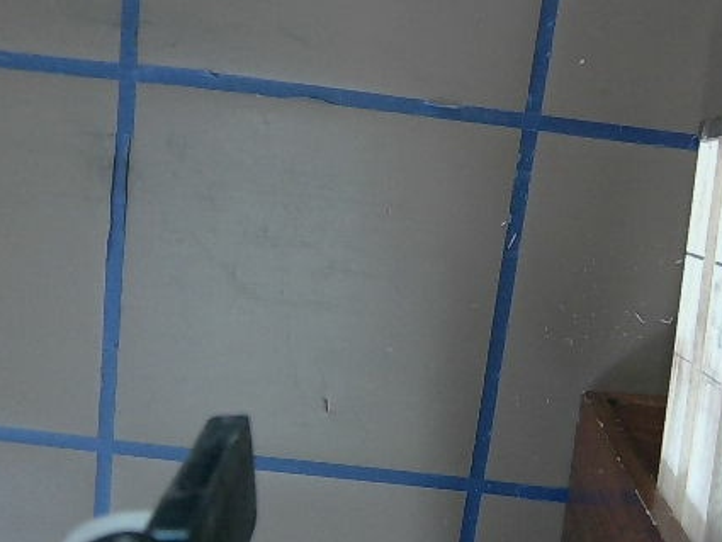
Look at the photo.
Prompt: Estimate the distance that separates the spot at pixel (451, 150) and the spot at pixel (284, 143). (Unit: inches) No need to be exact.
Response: 4

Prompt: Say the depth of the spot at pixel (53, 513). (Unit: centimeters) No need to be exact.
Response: 54

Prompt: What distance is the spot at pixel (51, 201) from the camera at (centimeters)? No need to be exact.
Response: 50

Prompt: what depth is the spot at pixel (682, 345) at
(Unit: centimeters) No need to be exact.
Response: 37

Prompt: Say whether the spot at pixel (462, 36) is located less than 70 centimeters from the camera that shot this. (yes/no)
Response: Yes.

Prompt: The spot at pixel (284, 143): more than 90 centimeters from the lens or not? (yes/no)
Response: No.

